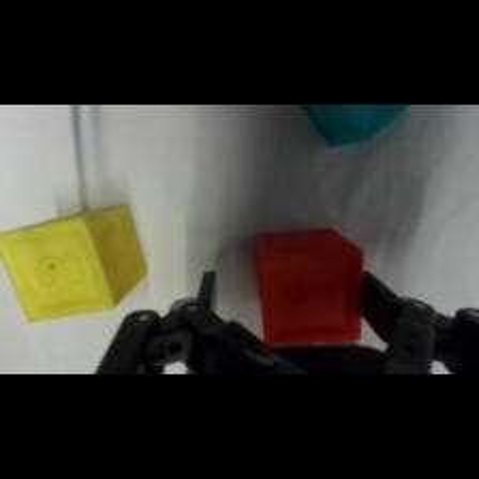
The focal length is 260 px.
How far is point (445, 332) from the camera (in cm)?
10.5
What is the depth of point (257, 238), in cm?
18.2
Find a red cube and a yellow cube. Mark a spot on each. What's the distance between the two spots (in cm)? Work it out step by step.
Red cube: pixel (311, 281), depth ~ 14.3 cm
Yellow cube: pixel (86, 264), depth ~ 14.7 cm
Offset in the image plane ~ 12.7 cm
Depth offset = 14.7 - 14.3 = 0.4 cm
Straight-line distance = sqrt(offset in the image plane**2 + depth offset**2) = sqrt(12.7**2 + 0.4**2) = 12.7 cm
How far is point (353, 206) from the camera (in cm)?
18.1
